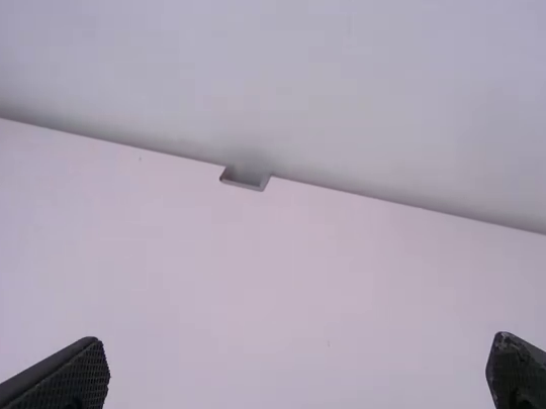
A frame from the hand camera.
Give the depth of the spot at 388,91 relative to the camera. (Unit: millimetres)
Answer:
419 mm
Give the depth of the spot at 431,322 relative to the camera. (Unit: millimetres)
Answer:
390 mm
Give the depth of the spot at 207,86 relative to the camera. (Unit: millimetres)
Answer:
499 mm
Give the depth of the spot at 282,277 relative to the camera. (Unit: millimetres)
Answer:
434 mm
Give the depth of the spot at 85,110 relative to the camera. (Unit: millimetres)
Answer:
608 mm
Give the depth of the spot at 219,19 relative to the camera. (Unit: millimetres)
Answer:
429 mm
